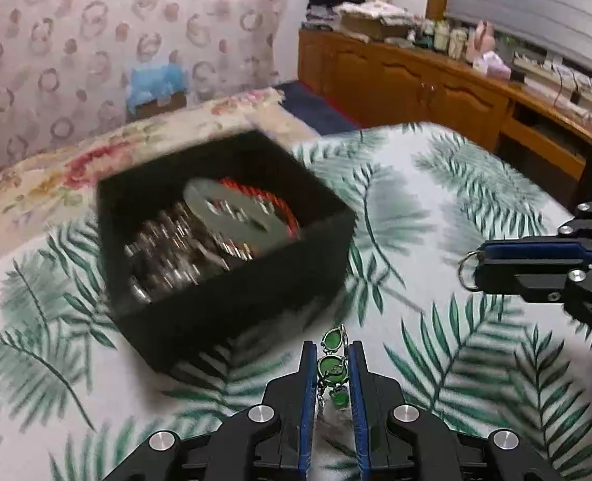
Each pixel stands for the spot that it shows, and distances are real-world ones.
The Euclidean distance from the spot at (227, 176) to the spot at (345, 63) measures 69.7 inches.
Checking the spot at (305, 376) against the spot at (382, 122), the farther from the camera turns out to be the spot at (382, 122).
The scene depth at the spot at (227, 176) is 9.7 inches.
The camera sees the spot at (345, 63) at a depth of 66.1 inches.
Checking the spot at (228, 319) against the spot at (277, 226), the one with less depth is the spot at (228, 319).
